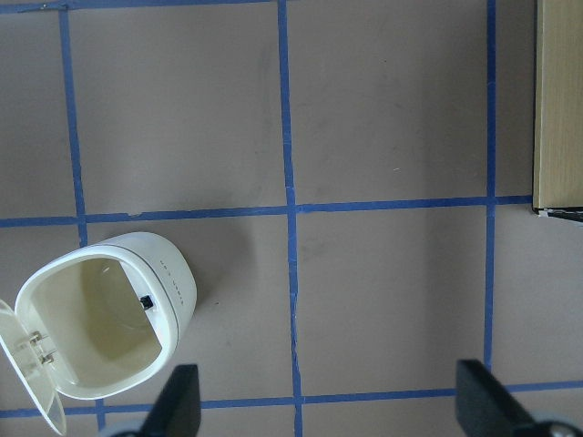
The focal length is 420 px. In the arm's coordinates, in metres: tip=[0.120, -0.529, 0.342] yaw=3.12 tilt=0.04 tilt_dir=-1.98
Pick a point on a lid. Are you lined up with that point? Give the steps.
Lid: pixel (15, 340)
Spot straight below the gripper: (300, 251)
Gap right in the image ~ -0.233 m
Gap up in the image ~ -0.045 m
Image right, in the arm's axes = (cos(yaw), sin(yaw)) = (cos(3.12), sin(3.12)) = (-1.000, 0.022)
Image up, in the arm's axes = (-sin(yaw), cos(yaw)) = (-0.022, -1.000)
Move = gap right * image right + gap up * image up = -0.233 * (-1.000, 0.022) + (-0.045) * (-0.022, -1.000) = (0.234, 0.040) m
Target = tip + move = (0.120, -0.529) + (0.234, 0.040) = (0.354, -0.489) m
Length of the move = sqrt(0.234**2 + 0.040**2) = 0.237 m
Lined up (within 0.02 m)? 0.237 >= 0.02, so no
